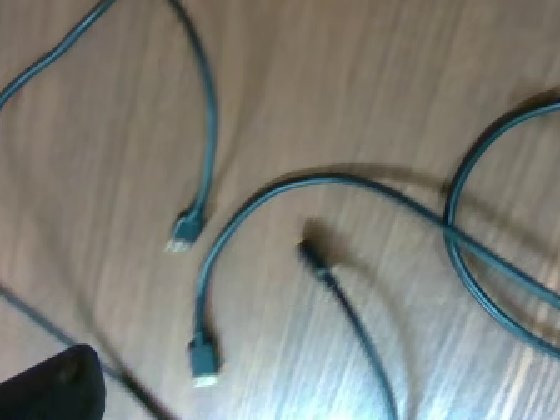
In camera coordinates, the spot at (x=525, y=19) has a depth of 0.226 m.
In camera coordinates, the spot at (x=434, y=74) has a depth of 0.250 m.
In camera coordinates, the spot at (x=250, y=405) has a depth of 0.336 m.
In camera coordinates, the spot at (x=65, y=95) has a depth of 0.362 m.
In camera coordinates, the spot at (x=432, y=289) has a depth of 0.269 m.
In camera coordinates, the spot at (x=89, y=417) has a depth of 0.099 m.
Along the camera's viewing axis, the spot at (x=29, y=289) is 0.408 m out.
